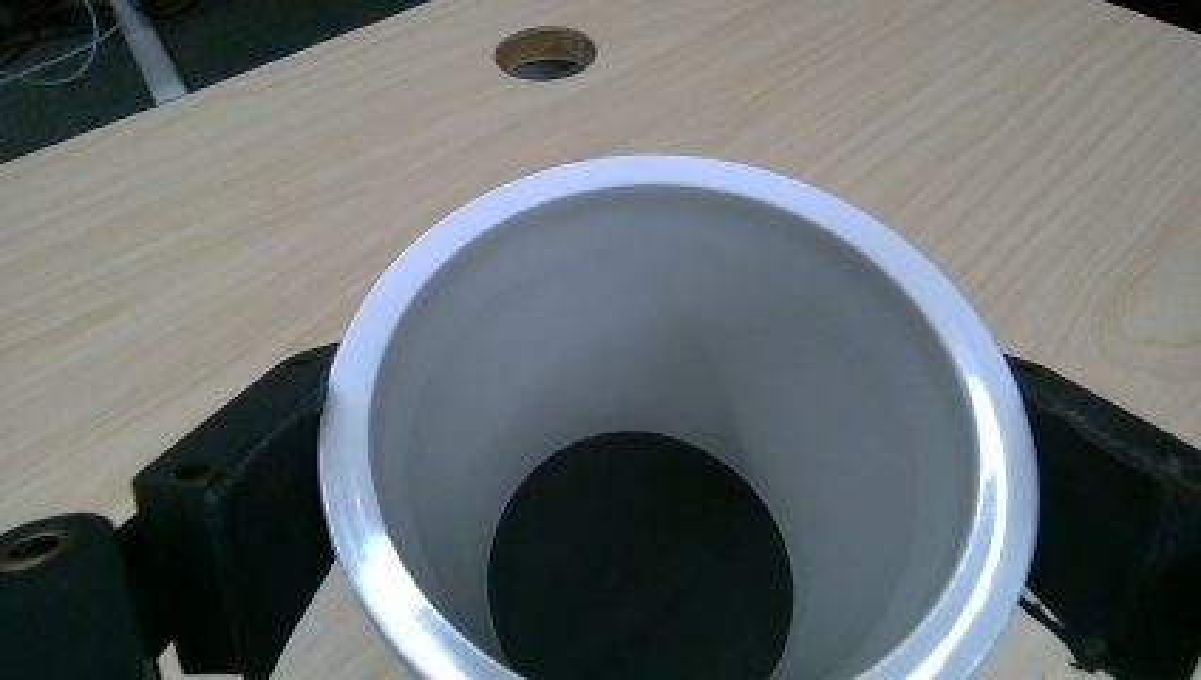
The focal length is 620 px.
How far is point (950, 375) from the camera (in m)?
0.076
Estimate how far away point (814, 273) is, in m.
0.089
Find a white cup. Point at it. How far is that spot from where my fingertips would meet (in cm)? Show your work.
Where the fingertips would meet: at (656, 375), depth ≈ 11.2 cm
White cup: at (652, 293), depth ≈ 10.1 cm
Ahead = object depth − fingertip depth = 10.1 − 11.2 = -1.1 cm
Right of the fingertips ≈ -0.2 cm
Down from the fingertips ≈ -1.4 cm
Total distance = √(ahead² + right² + down²) = √((-1.1)² + (-0.2)² + (-1.4)²) = 1.8 cm
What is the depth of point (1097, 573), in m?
0.067
